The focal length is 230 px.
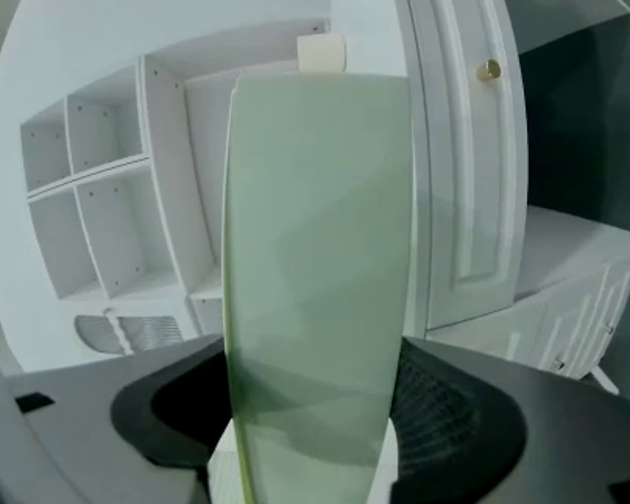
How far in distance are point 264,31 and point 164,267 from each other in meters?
0.899

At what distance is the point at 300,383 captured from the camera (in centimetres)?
7.8

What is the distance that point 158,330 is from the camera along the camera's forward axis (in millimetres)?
684

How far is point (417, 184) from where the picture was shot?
8.65 inches

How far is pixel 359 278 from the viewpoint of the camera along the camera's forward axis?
71 millimetres

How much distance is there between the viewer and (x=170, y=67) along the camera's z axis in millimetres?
521

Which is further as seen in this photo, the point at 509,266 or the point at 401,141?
the point at 509,266

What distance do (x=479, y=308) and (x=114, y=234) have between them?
1.036 meters

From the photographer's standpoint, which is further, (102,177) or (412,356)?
(102,177)

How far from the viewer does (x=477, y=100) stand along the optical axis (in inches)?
7.43

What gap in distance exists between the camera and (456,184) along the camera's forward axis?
22.1 centimetres

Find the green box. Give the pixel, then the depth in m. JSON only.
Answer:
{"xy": [315, 253], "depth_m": 0.070}

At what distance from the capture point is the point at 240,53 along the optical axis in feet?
1.789

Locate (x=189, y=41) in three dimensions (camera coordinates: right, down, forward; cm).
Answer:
(-32.8, -53.2, 42.1)

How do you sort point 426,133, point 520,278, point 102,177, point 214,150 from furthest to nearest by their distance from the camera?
point 214,150, point 102,177, point 520,278, point 426,133

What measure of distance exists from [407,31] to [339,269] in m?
0.251

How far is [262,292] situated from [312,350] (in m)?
0.025

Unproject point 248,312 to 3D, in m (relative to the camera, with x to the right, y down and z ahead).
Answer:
(-0.021, 0.019, 0.073)
